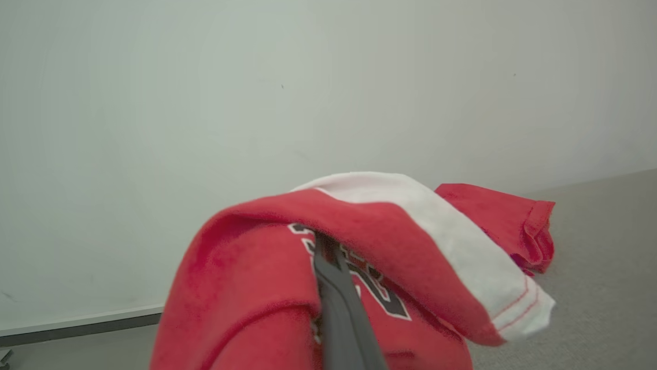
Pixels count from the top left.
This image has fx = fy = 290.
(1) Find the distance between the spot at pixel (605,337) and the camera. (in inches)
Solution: 8.9in.
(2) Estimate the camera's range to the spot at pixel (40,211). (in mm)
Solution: 634mm.
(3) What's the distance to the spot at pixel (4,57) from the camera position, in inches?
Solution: 21.0in.
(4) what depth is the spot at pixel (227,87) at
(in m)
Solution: 0.616m.
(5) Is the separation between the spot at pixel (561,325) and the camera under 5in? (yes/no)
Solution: No.
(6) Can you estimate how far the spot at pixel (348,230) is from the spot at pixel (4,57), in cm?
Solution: 85.8cm.
